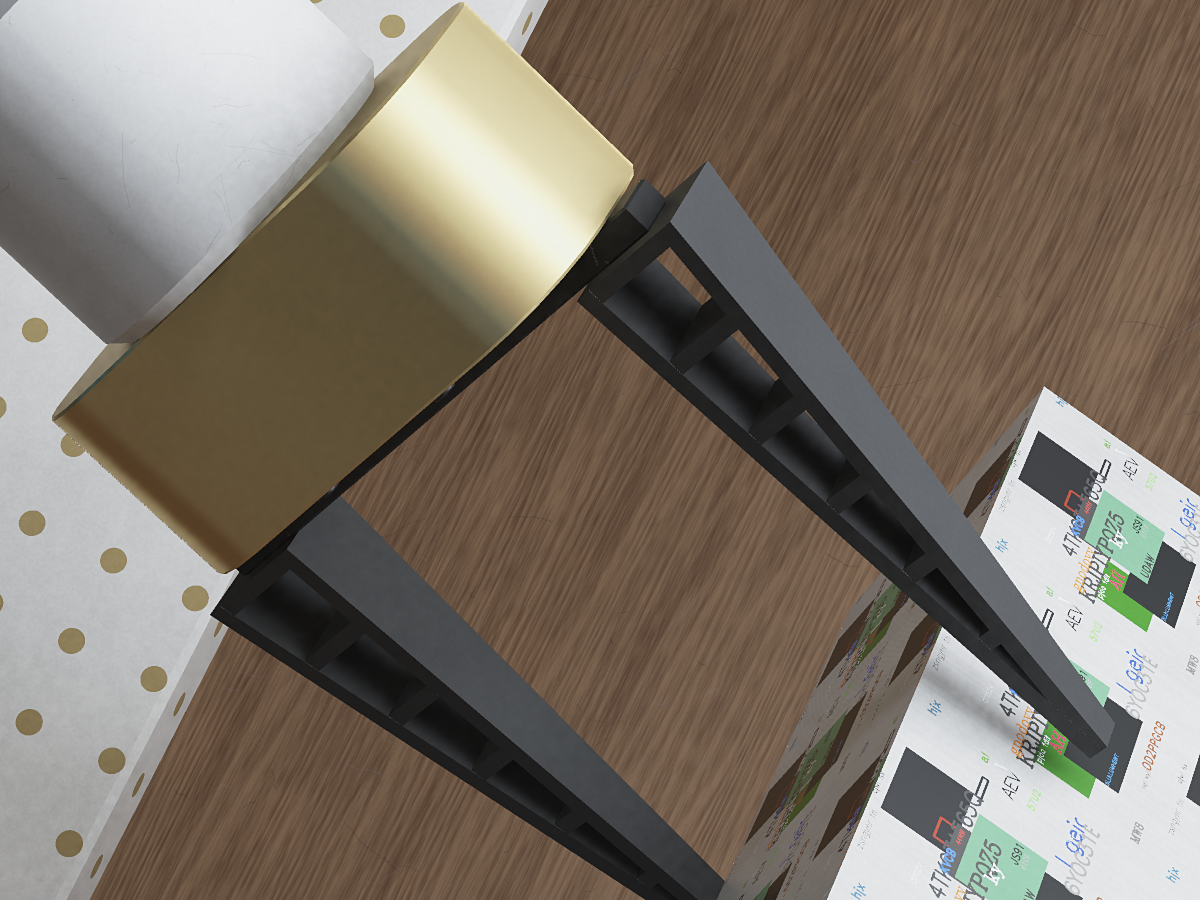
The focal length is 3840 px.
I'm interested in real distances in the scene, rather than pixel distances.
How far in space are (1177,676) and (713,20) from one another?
1200 millimetres

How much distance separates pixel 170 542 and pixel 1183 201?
1086 mm

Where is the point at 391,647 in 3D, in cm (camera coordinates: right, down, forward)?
(-3.8, 3.6, 70.9)

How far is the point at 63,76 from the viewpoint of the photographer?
2.090ft

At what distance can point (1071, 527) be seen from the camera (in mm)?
736

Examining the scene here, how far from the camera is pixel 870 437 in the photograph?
65.9cm

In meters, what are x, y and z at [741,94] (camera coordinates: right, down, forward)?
(0.069, -0.174, 1.883)

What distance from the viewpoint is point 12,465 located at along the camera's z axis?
0.868 m

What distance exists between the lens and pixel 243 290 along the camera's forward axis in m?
0.651

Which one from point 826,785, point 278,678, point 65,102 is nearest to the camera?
point 65,102

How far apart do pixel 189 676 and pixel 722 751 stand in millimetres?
937

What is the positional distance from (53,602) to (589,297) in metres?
0.248

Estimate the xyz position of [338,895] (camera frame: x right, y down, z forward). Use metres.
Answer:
(-0.120, 0.204, 1.764)

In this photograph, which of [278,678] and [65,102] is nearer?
[65,102]

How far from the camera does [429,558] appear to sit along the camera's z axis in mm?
1811

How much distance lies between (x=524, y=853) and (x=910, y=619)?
105.6 cm

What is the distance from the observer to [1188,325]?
1.852 m

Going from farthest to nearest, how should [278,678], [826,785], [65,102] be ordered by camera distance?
[278,678], [826,785], [65,102]

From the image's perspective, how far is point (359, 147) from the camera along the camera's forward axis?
63.2 centimetres

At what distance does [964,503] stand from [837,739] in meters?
0.065

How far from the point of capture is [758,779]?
5.851ft

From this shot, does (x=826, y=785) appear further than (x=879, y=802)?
Yes
